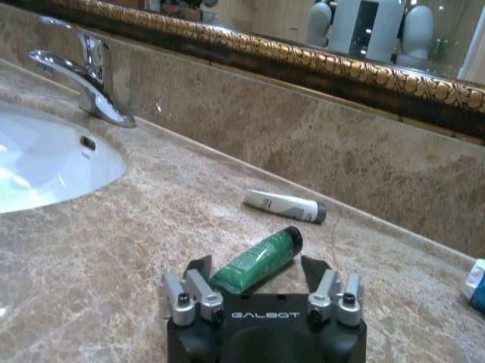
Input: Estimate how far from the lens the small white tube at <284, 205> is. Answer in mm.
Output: approx. 334 mm
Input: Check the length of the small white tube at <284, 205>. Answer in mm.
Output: approx. 115 mm
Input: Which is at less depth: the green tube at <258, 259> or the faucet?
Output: the green tube
